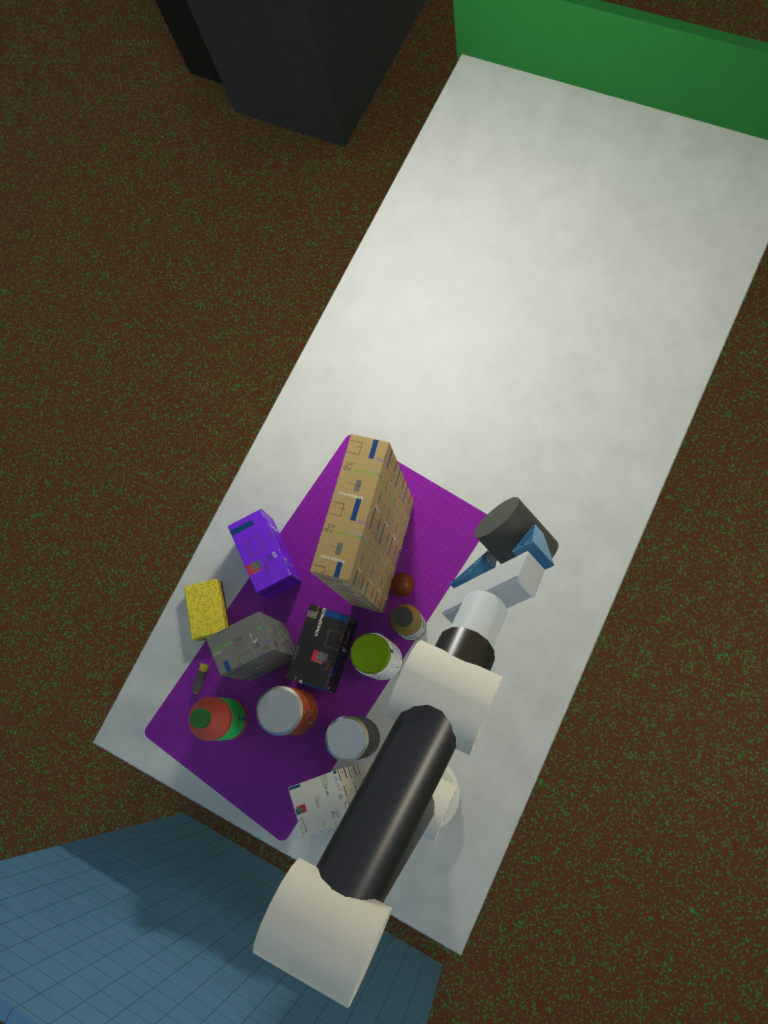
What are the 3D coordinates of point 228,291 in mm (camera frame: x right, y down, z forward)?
(-457, -649, 2362)

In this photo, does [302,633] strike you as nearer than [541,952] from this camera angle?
Yes

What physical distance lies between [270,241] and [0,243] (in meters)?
0.883

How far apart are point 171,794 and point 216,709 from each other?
0.904 m

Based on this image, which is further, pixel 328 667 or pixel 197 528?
pixel 197 528

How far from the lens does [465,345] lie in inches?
57.65

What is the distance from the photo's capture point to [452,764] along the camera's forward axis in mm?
1281

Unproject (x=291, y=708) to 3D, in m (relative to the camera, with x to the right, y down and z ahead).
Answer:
(-0.142, 0.301, 1.231)

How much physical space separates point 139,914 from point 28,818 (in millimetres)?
885

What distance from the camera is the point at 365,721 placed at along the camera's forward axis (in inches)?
48.73

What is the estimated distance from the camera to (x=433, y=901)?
123.3cm

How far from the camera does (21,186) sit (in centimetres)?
257.5

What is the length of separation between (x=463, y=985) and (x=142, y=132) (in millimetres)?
2577

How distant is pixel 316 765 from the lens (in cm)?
131.1

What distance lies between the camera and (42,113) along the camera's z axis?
2641 millimetres

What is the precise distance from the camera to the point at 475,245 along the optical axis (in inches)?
59.61

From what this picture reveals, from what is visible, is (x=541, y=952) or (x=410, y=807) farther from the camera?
(x=541, y=952)

